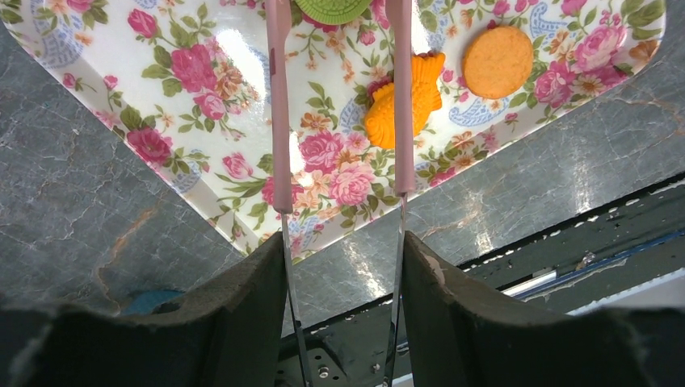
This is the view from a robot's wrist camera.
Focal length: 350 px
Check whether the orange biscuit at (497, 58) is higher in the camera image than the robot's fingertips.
Yes
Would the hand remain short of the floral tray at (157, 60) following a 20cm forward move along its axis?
No
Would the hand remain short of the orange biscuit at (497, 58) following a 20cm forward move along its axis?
No
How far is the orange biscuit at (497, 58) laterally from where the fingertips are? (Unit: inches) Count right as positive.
+3.6
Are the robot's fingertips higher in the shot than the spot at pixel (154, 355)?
Yes
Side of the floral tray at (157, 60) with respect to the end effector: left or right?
left
